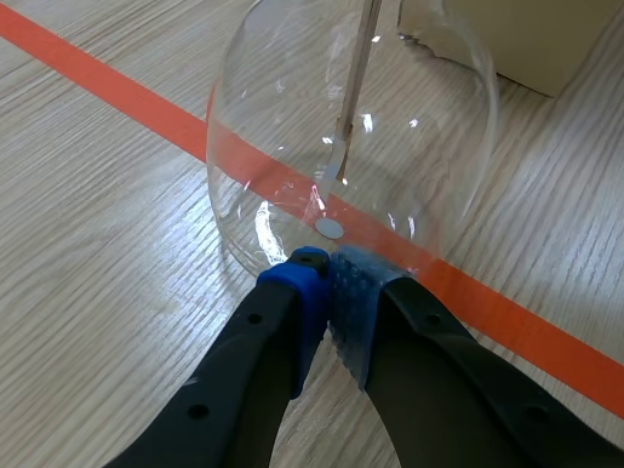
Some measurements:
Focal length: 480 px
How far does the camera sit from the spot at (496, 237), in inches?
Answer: Depth: 8.2 in.
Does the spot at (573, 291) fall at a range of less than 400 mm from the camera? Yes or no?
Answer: yes
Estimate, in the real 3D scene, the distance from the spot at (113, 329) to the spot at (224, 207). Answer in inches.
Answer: Estimated: 2.5 in.
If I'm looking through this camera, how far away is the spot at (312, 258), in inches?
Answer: The depth is 4.8 in.
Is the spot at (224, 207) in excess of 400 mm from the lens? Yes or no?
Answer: no
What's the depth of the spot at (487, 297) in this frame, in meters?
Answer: Roughly 0.190 m from the viewpoint.
